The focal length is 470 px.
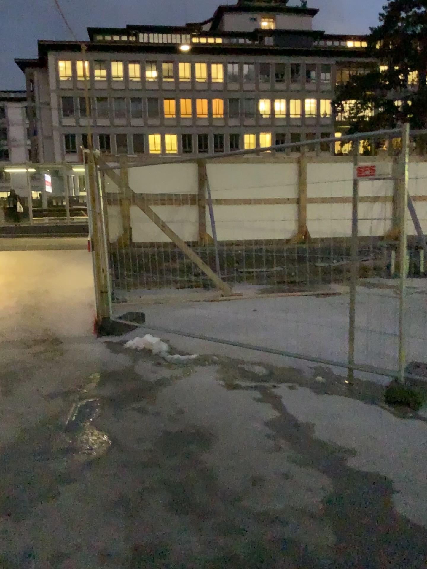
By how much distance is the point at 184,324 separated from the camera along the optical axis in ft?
16.2

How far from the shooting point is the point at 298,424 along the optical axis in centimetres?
315

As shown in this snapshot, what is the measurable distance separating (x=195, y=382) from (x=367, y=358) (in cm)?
143

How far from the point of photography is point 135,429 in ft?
10.4

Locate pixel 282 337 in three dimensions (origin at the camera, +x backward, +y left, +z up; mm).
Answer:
(-4695, -697, -595)

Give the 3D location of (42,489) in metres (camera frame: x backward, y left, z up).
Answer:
(-2.53, 0.91, -1.13)

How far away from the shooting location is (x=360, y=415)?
3.26m

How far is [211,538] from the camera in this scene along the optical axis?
213 cm

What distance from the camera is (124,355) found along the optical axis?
15.3ft

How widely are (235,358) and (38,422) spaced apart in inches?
73.6

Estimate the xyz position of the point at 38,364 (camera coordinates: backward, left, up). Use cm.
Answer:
(-452, 168, -83)

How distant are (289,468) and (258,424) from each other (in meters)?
0.56

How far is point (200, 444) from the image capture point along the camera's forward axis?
2926 millimetres

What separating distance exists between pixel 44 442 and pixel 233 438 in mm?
1214

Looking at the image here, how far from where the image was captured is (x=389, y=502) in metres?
2.33

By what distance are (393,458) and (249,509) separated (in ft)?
3.17

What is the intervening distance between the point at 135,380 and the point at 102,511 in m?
1.74

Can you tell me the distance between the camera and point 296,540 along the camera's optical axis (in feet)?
6.86
